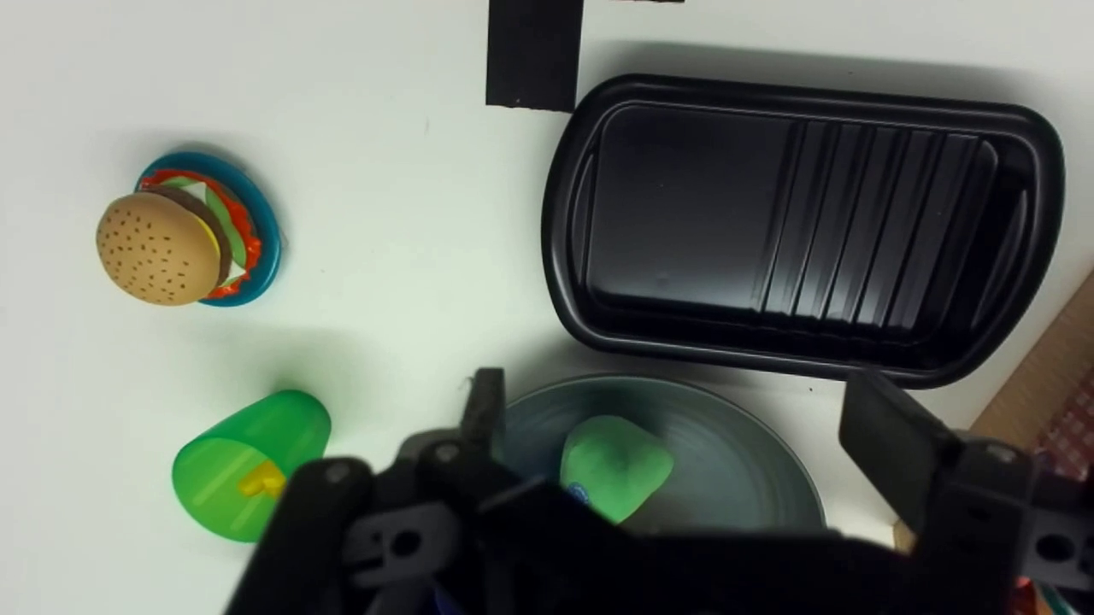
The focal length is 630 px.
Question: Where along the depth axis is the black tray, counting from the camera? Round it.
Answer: 0.35m.

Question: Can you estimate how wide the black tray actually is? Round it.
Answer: 0.15m.

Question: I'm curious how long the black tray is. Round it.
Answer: 0.26m.

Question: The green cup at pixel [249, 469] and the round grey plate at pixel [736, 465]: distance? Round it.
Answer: 0.32m.

